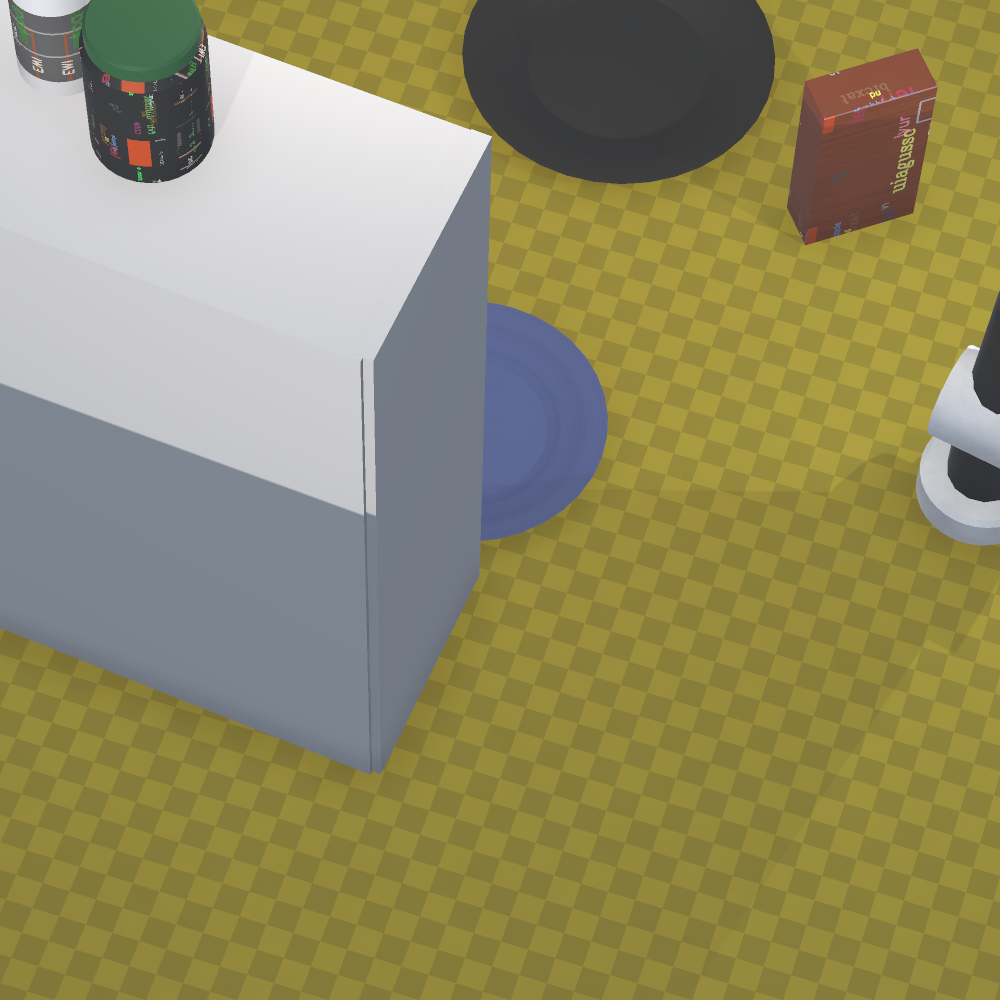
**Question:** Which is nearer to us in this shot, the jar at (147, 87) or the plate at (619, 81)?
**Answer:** the jar

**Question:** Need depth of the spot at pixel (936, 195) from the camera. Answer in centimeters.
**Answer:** about 313 cm

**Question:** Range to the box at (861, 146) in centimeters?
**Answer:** about 301 cm

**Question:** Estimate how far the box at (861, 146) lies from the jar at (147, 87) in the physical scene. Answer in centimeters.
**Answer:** about 83 cm

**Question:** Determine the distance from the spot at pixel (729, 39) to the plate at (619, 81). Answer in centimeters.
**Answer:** about 10 cm

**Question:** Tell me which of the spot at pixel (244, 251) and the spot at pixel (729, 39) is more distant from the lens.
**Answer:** the spot at pixel (729, 39)

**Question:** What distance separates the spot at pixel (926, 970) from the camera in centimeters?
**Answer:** about 279 cm

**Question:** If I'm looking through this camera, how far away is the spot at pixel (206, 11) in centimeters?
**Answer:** about 321 cm

